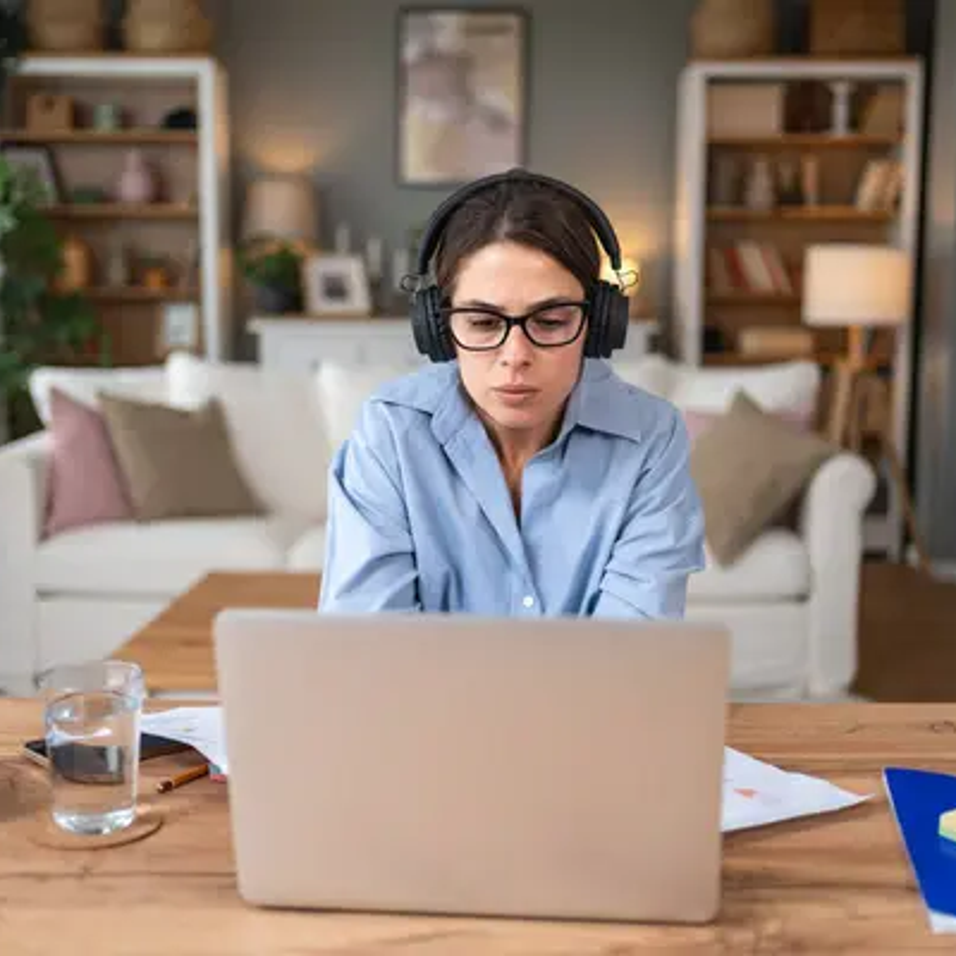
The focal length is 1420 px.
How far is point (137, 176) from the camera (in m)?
5.87
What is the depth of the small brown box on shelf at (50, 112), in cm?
576.2
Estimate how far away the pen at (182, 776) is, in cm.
110.9
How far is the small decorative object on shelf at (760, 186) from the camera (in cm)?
584.0
